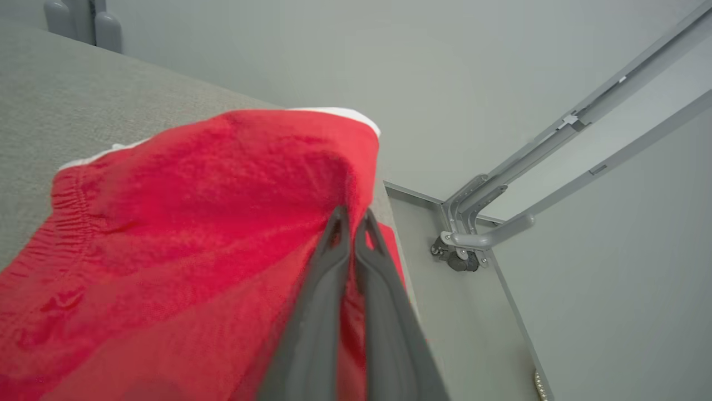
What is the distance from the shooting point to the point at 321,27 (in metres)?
0.518

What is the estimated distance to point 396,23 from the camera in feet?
1.721

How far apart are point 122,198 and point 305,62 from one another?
50.9 cm

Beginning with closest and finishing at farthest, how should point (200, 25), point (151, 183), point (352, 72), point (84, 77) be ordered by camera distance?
point (151, 183), point (84, 77), point (200, 25), point (352, 72)

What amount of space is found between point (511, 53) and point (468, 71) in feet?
0.312

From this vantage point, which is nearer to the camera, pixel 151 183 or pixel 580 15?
pixel 151 183

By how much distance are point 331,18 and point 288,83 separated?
15.8cm

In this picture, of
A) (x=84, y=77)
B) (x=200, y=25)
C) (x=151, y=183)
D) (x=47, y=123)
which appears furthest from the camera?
(x=200, y=25)

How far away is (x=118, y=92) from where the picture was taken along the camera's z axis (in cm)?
22.1

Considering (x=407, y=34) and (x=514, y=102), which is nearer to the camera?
(x=407, y=34)

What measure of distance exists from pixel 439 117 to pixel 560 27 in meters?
0.292

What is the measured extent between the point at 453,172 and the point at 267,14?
657 millimetres

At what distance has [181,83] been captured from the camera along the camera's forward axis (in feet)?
0.877

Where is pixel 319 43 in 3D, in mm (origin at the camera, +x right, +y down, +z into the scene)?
(-69, -304, 541)

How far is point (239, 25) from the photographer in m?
0.499

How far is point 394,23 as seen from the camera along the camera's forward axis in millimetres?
526

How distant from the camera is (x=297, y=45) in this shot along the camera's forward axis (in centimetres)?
53.8

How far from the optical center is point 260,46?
531 millimetres

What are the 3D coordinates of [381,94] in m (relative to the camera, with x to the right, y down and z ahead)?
(0.063, -0.238, 0.636)

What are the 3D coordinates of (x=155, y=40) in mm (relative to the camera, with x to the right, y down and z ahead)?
(-370, -291, 497)

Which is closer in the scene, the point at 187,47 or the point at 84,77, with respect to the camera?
the point at 84,77

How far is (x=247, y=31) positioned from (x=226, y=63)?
81 millimetres

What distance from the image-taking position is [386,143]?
0.744 m
